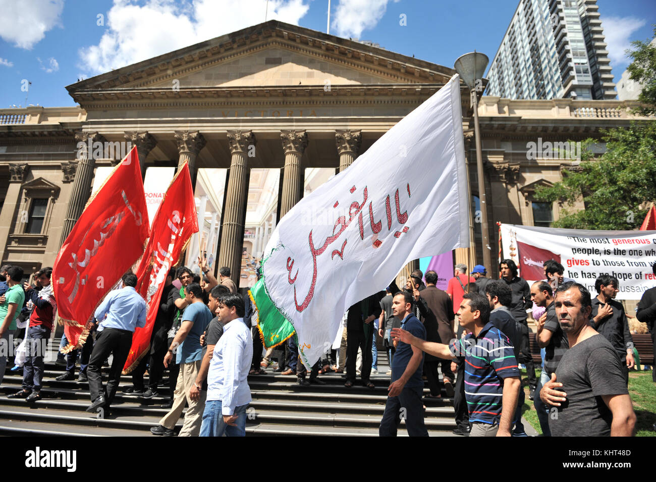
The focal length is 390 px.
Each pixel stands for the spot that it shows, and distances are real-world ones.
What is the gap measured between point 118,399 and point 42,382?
2.03m

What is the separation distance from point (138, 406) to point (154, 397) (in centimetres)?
31

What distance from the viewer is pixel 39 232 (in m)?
27.1

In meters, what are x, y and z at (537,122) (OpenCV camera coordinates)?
(13.15, -7.41, 24.47)

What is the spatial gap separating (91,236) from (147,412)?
11.4ft

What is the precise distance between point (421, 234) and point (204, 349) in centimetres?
363

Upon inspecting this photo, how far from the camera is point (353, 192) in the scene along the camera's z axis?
172 inches

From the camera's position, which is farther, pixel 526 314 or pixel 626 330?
pixel 526 314

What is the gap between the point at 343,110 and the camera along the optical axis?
75.8ft

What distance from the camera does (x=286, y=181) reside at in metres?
21.7

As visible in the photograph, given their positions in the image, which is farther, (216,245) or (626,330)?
(216,245)

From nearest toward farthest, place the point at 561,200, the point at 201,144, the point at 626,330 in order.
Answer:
the point at 626,330, the point at 561,200, the point at 201,144

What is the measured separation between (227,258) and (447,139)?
17754mm

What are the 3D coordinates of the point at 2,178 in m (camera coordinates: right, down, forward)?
(-24.27, -4.62, 29.06)

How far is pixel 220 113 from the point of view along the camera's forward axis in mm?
23828

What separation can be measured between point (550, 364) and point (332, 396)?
14.2 feet

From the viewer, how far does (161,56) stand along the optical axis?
24.2 meters

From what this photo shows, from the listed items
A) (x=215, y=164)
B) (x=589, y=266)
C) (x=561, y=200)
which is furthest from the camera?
(x=215, y=164)

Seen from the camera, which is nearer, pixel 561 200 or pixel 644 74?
pixel 644 74

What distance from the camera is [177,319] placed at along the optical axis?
7332 millimetres

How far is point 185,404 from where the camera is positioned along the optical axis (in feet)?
19.1

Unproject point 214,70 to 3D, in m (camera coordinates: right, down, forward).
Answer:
(-7.18, -10.72, 24.59)
